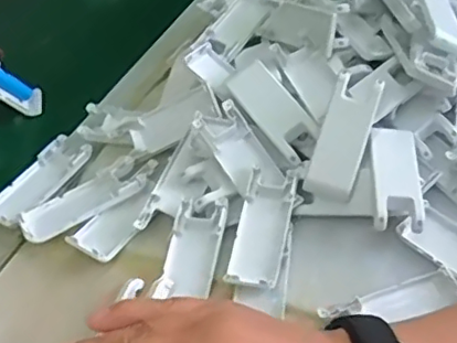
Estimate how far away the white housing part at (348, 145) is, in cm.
52.5
